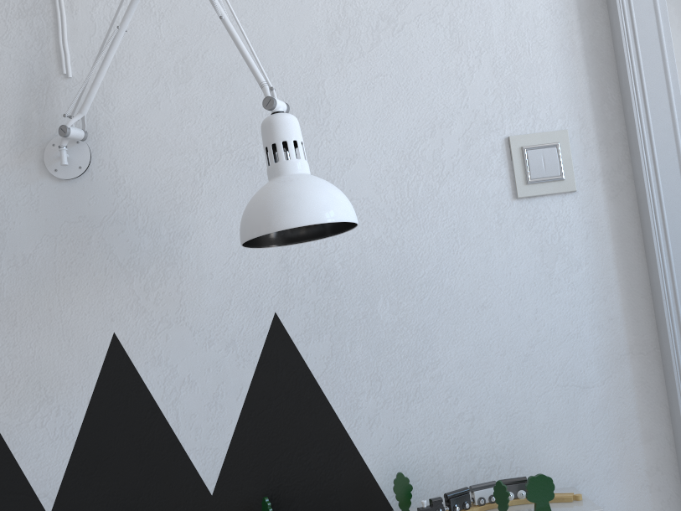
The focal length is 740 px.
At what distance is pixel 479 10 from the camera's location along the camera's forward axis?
1529mm

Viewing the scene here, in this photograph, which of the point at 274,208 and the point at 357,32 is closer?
the point at 274,208

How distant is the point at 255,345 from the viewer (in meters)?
1.48

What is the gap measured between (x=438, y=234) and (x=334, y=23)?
485mm

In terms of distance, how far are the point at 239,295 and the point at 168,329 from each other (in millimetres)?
155

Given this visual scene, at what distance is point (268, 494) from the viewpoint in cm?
146

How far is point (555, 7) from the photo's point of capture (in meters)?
1.53

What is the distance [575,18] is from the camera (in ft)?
5.00

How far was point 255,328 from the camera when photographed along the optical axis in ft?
4.87

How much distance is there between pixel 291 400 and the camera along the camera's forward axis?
1470 mm

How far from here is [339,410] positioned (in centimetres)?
147

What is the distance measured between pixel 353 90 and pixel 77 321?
0.72m

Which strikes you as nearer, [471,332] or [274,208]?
[274,208]

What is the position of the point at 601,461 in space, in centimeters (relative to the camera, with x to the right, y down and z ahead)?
(52, 41, 145)

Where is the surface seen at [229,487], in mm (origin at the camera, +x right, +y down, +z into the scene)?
(-217, 453, 1459)

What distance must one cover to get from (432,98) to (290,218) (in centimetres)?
52

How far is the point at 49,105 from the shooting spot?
1531 millimetres

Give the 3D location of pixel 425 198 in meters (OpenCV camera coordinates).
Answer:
(0.17, -0.12, 1.50)

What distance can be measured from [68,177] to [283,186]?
55 cm

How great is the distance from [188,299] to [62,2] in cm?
66
